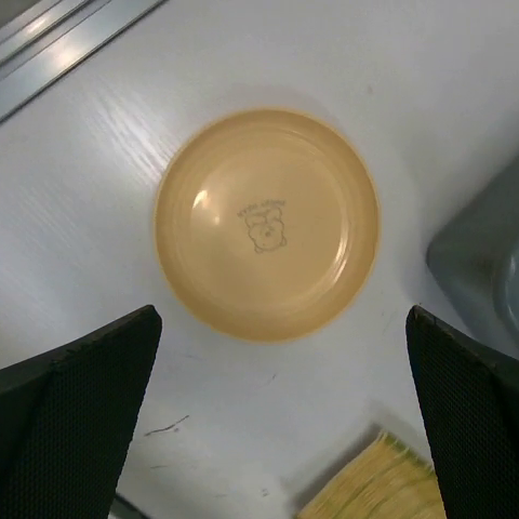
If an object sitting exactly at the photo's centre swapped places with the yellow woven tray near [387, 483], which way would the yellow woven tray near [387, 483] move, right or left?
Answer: left
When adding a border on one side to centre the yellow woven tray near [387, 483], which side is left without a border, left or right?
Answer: left
